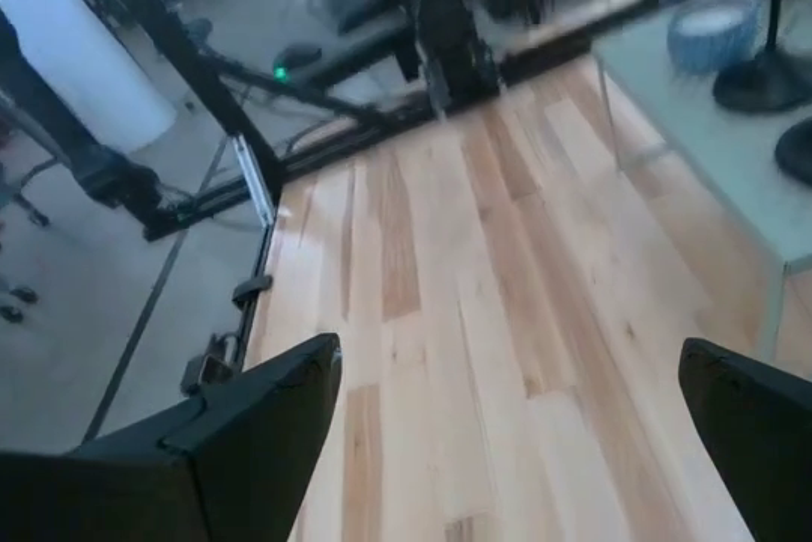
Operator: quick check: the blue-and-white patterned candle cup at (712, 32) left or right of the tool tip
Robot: right
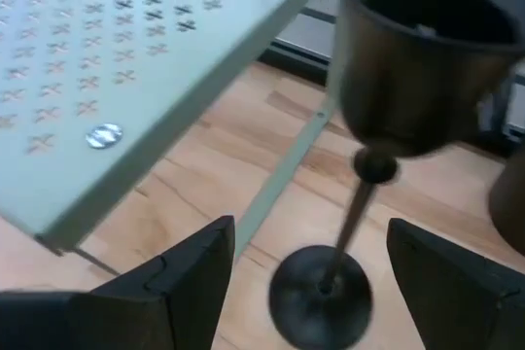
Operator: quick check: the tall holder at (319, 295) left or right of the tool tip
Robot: right
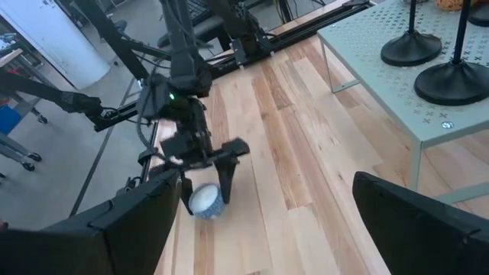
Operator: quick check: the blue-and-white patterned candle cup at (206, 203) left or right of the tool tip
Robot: left
